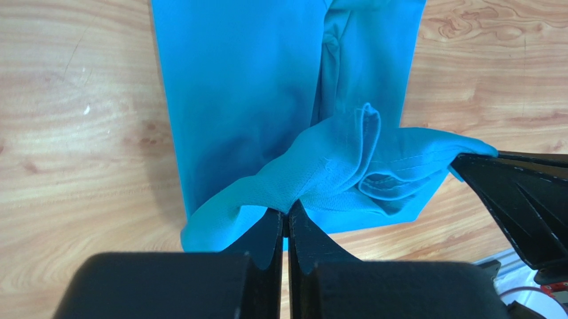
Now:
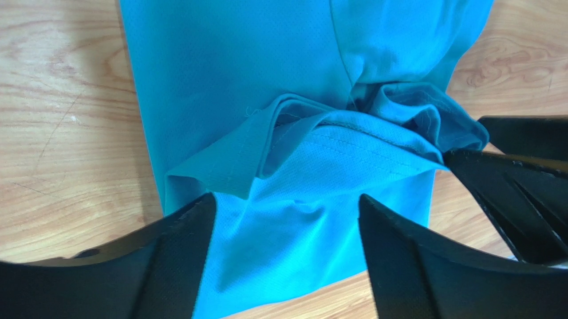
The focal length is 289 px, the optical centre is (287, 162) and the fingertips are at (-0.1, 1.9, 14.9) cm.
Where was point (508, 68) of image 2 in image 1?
[478, 23]
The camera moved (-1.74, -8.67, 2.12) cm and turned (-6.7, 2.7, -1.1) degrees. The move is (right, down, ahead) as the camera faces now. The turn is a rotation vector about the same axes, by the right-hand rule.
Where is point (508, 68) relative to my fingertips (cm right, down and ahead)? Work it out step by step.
Match in image 1: (478, 23)
Lens distortion: small
Without the rotation = (478, 23) rotated by (6.7, -2.7, 1.1) degrees = (474, -12)
Parallax in y = -12 - 68 = -80 px
Pixels from centre = -12 - 162 = -174 px
Depth = (focal length × move down - pixels from centre × move ahead) / parallax = (289 × (-8.67) - (-174) × 2.12) / (-80) = (-2505.63 - (-368.88)) / (-80) = -2136.75 / (-80) = 26.7 cm
Right of the camera ≈ 20.7 cm
Down from the camera ≈ -8.9 cm
Offset = (right, down, depth) - fingertips = (20.7, -8.9, 26.7) - (-0.1, 1.9, 14.9) = (20.8, -10.8, 11.8) cm
Is that point where the fingertips would close? no
